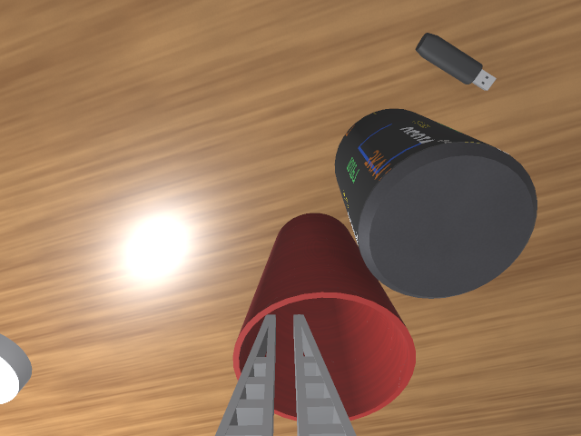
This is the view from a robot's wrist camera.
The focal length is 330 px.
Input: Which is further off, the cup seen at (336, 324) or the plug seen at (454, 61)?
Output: the cup
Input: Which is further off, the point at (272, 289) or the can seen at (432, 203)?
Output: the point at (272, 289)
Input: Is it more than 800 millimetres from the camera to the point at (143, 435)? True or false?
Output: false
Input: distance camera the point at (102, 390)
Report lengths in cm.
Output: 34.7 centimetres
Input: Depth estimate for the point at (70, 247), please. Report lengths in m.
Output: 0.273 metres
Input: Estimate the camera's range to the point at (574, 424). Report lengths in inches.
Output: 14.0 inches
